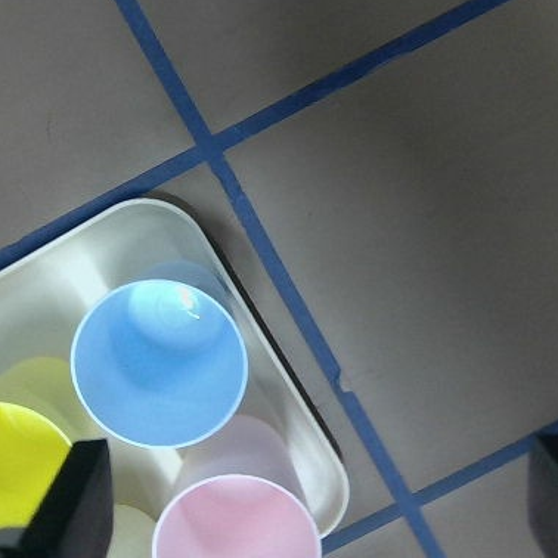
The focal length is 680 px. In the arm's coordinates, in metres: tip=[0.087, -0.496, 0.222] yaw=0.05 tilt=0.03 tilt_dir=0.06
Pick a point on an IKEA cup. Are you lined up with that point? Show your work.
IKEA cup: at (158, 350)
Spot straight below the gripper: (275, 263)
Offset right in the image ~ -0.065 m
Offset up in the image ~ -0.044 m
Image right, in the arm's axes = (cos(yaw), sin(yaw)) = (cos(0.05), sin(0.05)) = (0.999, 0.050)
Image up, in the arm's axes = (-sin(yaw), cos(yaw)) = (-0.050, 0.999)
Move = offset right * image right + offset up * image up = -0.065 * (0.999, 0.050) + (-0.044) * (-0.050, 0.999) = (-0.063, -0.047) m
Goal = tip + move = (0.087, -0.496) + (-0.063, -0.047) = (0.024, -0.543) m
Length of the move = sqrt((-0.063)**2 + (-0.047)**2) = 0.079 m
Lined up (within 0.02 m)? 0.079 >= 0.02, so no
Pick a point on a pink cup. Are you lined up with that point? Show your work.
Pink cup: at (231, 514)
Spot straight below the gripper: (275, 263)
Offset right in the image ~ -0.027 m
Offset up in the image ~ -0.123 m
Image right, in the arm's axes = (cos(yaw), sin(yaw)) = (cos(0.05), sin(0.05)) = (0.999, 0.050)
Image up, in the arm's axes = (-sin(yaw), cos(yaw)) = (-0.050, 0.999)
Move = offset right * image right + offset up * image up = -0.027 * (0.999, 0.050) + (-0.123) * (-0.050, 0.999) = (-0.021, -0.124) m
Goal = tip + move = (0.087, -0.496) + (-0.021, -0.124) = (0.066, -0.620) m
Length of the move = sqrt((-0.021)**2 + (-0.124)**2) = 0.126 m
Lined up (within 0.02 m)? 0.126 >= 0.02, so no
